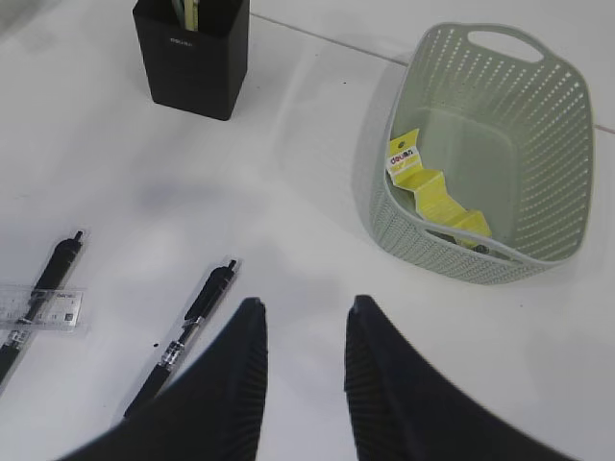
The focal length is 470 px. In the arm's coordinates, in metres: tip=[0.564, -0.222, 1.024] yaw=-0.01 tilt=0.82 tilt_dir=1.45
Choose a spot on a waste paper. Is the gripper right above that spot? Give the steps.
Waste paper: at (432, 188)
Where the gripper would land: (261, 372)
Offset right in the image ≈ 0.150 m
Offset up in the image ≈ 0.154 m
Image right, in the arm's axes = (cos(yaw), sin(yaw)) = (cos(-0.01), sin(-0.01)) = (1.000, -0.010)
Image up, in the arm's axes = (-sin(yaw), cos(yaw)) = (0.010, 1.000)
Move = offset right × image right + offset up × image up = 0.150 × (1.000, -0.010) + 0.154 × (0.010, 1.000) = (0.152, 0.152) m
Target = tip + move = (0.564, -0.222) + (0.152, 0.152) = (0.716, -0.070) m
Distance to move = √(0.152² + 0.152²) = 0.215 m
Lined up (within 0.02 m)? 0.215 ≥ 0.02, so no
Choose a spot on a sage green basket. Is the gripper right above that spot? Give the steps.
Sage green basket: at (566, 124)
Where the gripper would land: (261, 372)
Offset right in the image ≈ 0.259 m
Offset up in the image ≈ 0.200 m
Image right, in the arm's axes = (cos(yaw), sin(yaw)) = (cos(-0.01), sin(-0.01)) = (1.000, -0.010)
Image up, in the arm's axes = (-sin(yaw), cos(yaw)) = (0.010, 1.000)
Move = offset right × image right + offset up × image up = 0.259 × (1.000, -0.010) + 0.200 × (0.010, 1.000) = (0.261, 0.197) m
Target = tip + move = (0.564, -0.222) + (0.261, 0.197) = (0.825, -0.025) m
Distance to move = √(0.261² + 0.197²) = 0.327 m
Lined up (within 0.02 m)? 0.327 ≥ 0.02, so no
